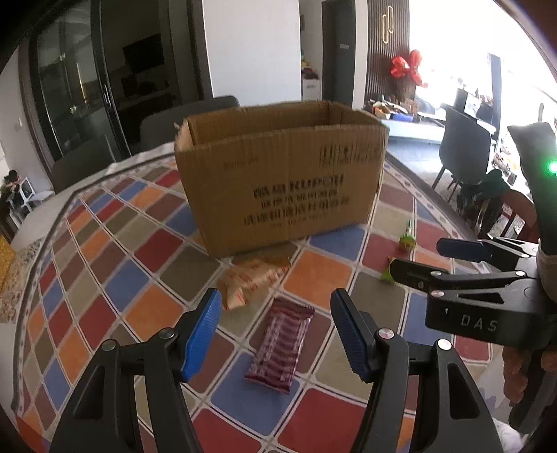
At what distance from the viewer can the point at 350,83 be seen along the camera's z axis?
7.187 ft

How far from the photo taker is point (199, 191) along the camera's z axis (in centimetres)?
18.9

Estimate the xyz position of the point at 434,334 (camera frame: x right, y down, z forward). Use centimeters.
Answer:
(18.2, 11.2, 17.6)

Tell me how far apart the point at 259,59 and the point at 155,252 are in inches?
52.06

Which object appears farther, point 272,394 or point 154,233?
point 154,233

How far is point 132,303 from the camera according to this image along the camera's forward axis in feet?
0.733

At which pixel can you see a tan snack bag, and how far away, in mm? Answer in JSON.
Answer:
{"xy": [251, 279], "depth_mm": 198}

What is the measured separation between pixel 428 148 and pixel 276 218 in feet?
10.186

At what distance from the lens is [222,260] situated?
0.876 feet

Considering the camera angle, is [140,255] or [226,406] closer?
[226,406]

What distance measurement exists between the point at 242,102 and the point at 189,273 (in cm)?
129.6

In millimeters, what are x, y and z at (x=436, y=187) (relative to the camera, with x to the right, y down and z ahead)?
(1528, -467, 1577)

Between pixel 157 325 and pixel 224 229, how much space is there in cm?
14.0

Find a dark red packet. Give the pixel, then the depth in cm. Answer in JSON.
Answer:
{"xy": [280, 345], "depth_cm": 18.6}

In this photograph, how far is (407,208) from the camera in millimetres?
321

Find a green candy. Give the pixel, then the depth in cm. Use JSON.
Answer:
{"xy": [406, 239], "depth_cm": 25.0}

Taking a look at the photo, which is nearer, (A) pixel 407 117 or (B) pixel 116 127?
(B) pixel 116 127

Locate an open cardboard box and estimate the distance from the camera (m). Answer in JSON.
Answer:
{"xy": [282, 174], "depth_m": 0.201}

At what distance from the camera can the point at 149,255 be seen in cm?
27.7

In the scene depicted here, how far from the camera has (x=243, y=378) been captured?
0.170 m

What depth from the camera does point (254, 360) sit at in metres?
0.178
